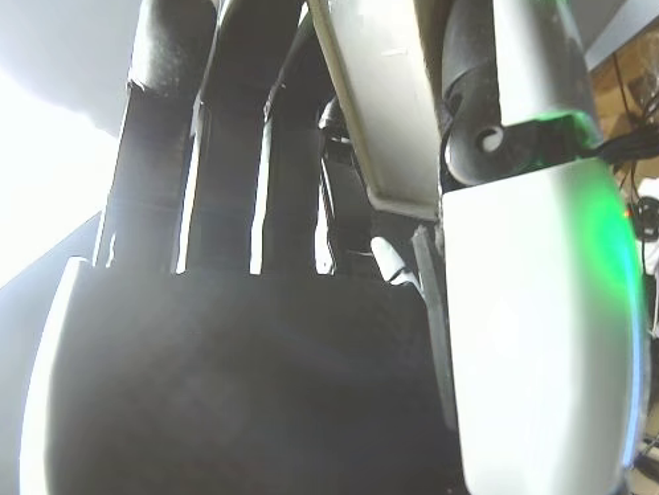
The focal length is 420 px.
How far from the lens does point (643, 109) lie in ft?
2.65

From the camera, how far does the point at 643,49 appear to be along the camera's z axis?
32.98 inches

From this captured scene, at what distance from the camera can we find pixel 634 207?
722mm

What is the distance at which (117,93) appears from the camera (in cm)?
37.7

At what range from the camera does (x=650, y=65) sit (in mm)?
819

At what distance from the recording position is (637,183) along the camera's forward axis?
70.7 centimetres

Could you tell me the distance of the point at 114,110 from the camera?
38.9 cm

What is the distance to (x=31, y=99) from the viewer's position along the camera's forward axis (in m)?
0.31
